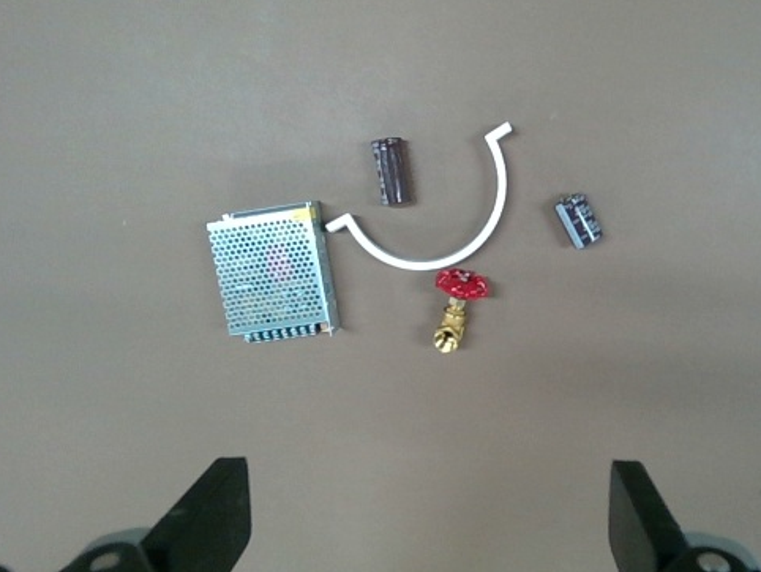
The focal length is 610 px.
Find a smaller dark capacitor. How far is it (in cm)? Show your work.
Location: (580, 220)
Edges: (567, 197), (591, 243)
Size in the image = sqrt((591 - 567)^2 + (243 - 197)^2) = 52 px
Real size: about 4.8 cm
Distance = focal length * real size / size in the image = 610 * 4.8 / 52 = 56.3 cm
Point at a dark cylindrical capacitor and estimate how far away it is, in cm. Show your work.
Location: (390, 174)
Edges: (388, 137), (397, 206)
Size in the image = sqrt((397 - 388)^2 + (206 - 137)^2) = 70 px
Real size: about 6.4 cm
Distance = focal length * real size / size in the image = 610 * 6.4 / 70 = 55.8 cm
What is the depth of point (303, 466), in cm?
63.8
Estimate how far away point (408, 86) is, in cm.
58.3
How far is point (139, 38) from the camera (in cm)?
58.3
